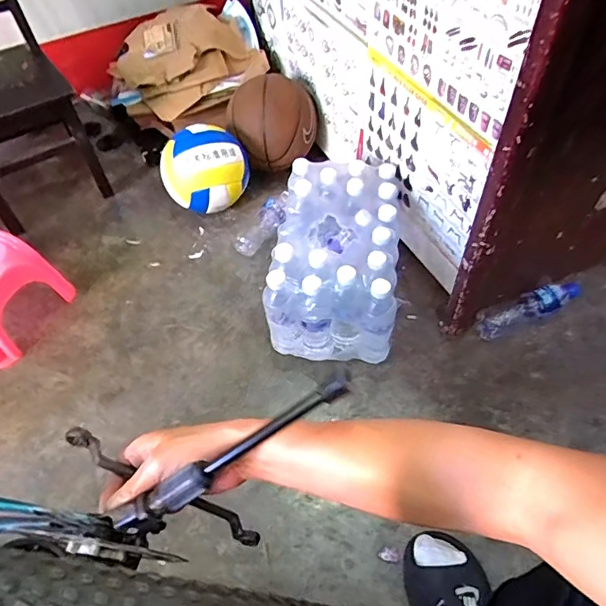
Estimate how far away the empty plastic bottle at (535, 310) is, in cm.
99.5
